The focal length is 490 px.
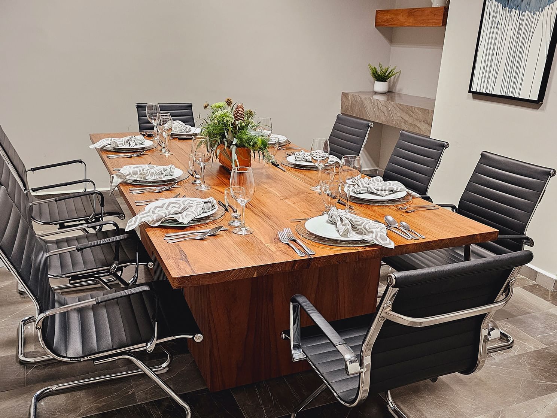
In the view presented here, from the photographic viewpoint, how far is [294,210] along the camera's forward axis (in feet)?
7.03

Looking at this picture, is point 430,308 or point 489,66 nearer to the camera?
point 430,308

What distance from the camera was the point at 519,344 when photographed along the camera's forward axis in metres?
2.63

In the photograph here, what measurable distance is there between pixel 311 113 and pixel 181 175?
3248 millimetres

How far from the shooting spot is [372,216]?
6.93 ft

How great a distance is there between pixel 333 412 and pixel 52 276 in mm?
1384

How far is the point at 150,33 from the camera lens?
4.65 m

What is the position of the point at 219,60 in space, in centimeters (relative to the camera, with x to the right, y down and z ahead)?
(-60, -152, 500)

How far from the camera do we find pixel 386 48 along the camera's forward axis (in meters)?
5.67

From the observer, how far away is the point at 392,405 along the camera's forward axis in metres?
2.04

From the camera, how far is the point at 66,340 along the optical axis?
69.0 inches

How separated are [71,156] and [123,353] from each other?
341cm

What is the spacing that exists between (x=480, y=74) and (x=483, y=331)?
2626 mm

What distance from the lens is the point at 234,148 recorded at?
2.42 metres

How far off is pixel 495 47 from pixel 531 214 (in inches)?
64.8

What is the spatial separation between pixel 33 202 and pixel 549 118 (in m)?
3.33

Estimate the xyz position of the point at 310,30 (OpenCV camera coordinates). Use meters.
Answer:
(0.34, -1.92, 5.25)

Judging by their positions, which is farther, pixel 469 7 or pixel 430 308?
pixel 469 7

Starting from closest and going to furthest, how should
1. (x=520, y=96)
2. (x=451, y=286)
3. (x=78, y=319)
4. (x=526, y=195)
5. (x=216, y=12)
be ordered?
(x=451, y=286), (x=78, y=319), (x=526, y=195), (x=520, y=96), (x=216, y=12)

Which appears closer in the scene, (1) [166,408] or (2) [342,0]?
(1) [166,408]

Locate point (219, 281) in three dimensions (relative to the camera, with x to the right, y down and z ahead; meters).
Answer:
(-0.19, 0.23, 1.58)

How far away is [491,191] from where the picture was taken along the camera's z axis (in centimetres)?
264

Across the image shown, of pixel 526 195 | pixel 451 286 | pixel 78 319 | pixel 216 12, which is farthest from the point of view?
pixel 216 12
